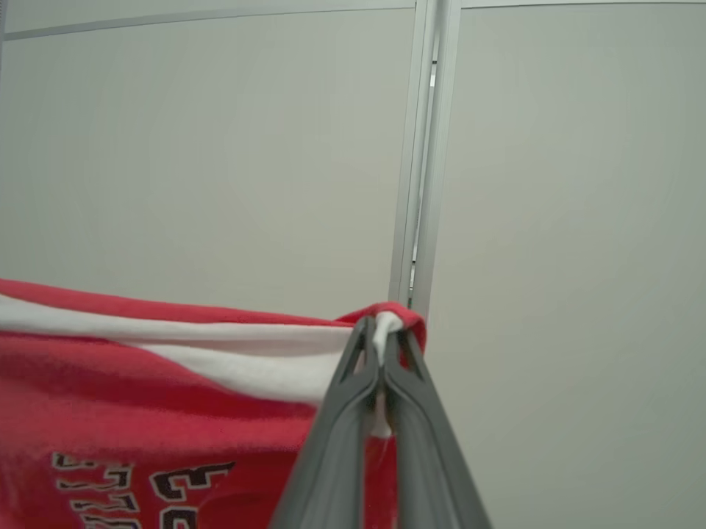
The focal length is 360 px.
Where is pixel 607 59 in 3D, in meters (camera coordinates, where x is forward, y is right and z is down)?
(0.554, 0.392, -0.319)

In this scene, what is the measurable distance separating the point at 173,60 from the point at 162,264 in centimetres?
42.0

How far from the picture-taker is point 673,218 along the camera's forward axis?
1.674 ft

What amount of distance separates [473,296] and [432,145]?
10.53 inches

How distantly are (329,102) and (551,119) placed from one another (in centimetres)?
38.1

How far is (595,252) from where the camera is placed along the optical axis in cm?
54.2

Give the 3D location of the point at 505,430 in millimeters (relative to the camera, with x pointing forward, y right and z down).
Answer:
(567, 252, 275)

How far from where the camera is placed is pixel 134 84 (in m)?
0.823

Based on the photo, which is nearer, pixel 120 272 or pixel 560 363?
pixel 560 363

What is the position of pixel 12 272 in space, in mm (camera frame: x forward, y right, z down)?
(888, -804, 21)

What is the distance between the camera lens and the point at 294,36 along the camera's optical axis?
0.722 metres

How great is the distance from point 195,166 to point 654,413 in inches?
36.25

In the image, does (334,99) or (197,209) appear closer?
(334,99)

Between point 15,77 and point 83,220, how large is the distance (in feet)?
1.414

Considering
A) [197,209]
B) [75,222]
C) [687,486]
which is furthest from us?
[75,222]

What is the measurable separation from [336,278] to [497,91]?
41.3cm

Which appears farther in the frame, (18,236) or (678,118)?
(18,236)

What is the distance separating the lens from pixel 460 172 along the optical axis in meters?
0.614

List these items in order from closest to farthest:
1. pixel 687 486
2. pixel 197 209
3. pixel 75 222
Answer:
pixel 687 486, pixel 197 209, pixel 75 222

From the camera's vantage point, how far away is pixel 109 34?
85.2 cm

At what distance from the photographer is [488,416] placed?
1.892ft

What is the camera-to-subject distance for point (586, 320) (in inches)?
21.29

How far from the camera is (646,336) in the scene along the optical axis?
0.513 m
